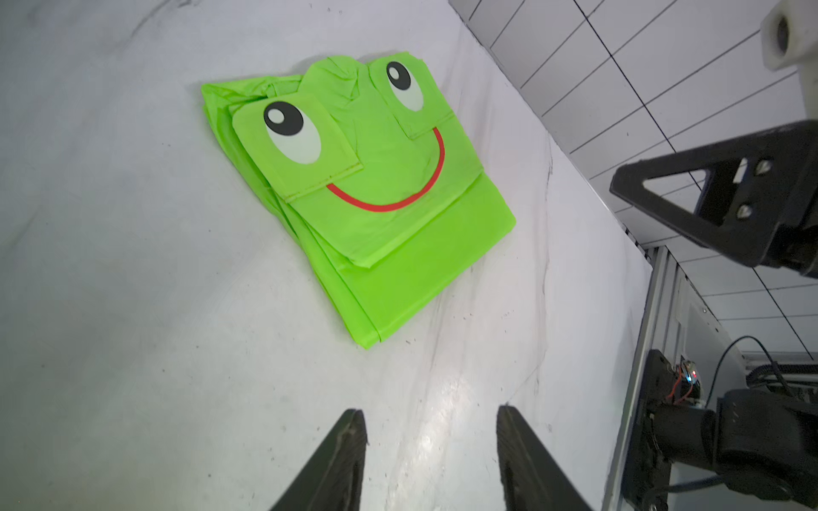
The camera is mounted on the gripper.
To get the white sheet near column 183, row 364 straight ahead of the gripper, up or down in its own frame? down
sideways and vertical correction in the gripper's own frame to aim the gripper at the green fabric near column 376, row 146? 4.1 cm to the left; 5.1 cm up
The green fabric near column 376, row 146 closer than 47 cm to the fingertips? yep
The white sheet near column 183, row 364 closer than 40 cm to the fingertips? yep
